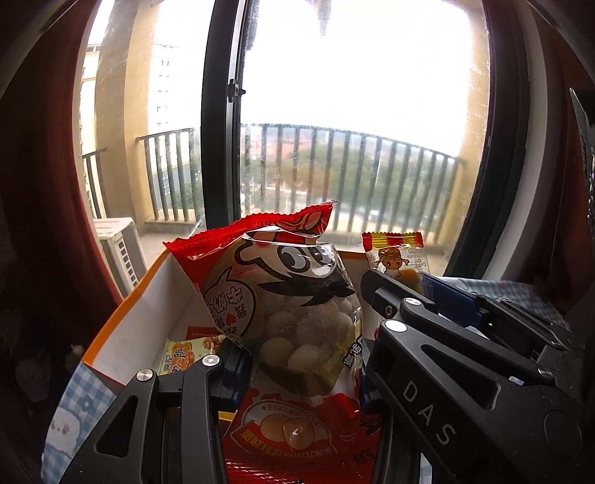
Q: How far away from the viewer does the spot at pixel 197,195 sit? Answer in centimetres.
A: approx. 204.9 centimeters
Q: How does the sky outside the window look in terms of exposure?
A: Overexposed, washed out to white
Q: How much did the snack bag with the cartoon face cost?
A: Can't tell from the photo
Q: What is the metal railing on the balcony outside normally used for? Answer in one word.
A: Safety
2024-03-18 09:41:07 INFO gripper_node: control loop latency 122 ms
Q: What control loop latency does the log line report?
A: 122 ms
